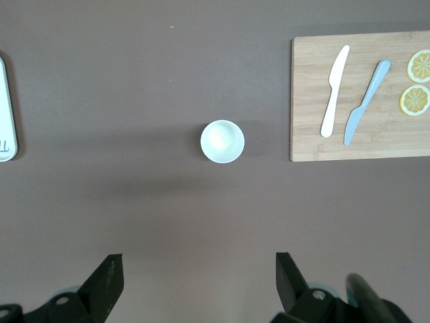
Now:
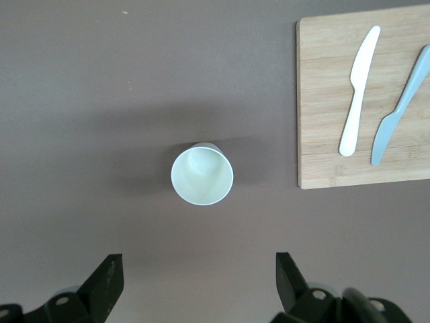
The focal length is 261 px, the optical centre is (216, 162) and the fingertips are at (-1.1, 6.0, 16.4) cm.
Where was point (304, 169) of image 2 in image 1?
[294, 145]
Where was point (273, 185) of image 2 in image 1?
[271, 158]
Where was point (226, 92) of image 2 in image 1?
[240, 87]
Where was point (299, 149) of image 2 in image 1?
[292, 131]
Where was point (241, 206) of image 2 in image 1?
[246, 174]
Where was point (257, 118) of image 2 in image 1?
[262, 106]
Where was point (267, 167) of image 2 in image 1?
[267, 144]
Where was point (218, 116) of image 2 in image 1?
[233, 104]
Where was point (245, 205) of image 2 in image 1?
[249, 173]
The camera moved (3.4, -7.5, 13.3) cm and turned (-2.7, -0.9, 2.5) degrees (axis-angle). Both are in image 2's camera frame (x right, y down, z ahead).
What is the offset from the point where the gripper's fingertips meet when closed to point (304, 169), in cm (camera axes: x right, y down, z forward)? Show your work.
Match in image 1: (294, 145)
Lens distortion: small
Corrected for the turn = (294, 145) rotated by (2.7, 0.9, -2.5) degrees = (298, 129)
Shift in y = 129 - 169 = -40 px
Pixels from centre = 129 - 162 = -33 px
Depth = (focal length · move down - pixels from centre · move ahead) / shift = (261 · (-7.5) - (-33) · 13.3) / (-40) = (-1957.5 - (-438.9)) / (-40) = -1518.6 / (-40) = 38.0 cm
Right of the camera = (x - centre x) · depth / focal length = (304 - 216) · 38.0 / 261 = 12.8 cm
Down from the camera = (y - centre y) · depth / focal length = (169 - 162) · 38.0 / 261 = 1.0 cm
From the fingertips = (right, down, depth) - fingertips = (12.8, 1.0, 38.0) - (-1.1, 6.0, 16.4) = (13.9, -5.0, 21.6) cm
Between the fingers? no
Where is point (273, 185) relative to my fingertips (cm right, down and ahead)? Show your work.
Match in image 1: (271, 158)
Lens distortion: small
Corrected for the turn = (271, 158) rotated by (2.7, 0.9, -2.5) degrees = (275, 143)
Shift in y = 143 - 185 = -42 px
Pixels from centre = 143 - 162 = -19 px
Depth = (focal length · move down - pixels from centre · move ahead) / shift = (261 · (-7.5) - (-19) · 13.3) / (-42) = (-1957.5 - (-252.7)) / (-42) = -1704.8 / (-42) = 40.6 cm
Right of the camera = (x - centre x) · depth / focal length = (273 - 216) · 40.6 / 261 = 8.9 cm
Down from the camera = (y - centre y) · depth / focal length = (185 - 162) · 40.6 / 261 = 3.6 cm
From the fingertips = (right, down, depth) - fingertips = (8.9, 3.6, 40.6) - (-1.1, 6.0, 16.4) = (10.0, -2.4, 24.2) cm
Between the fingers? no
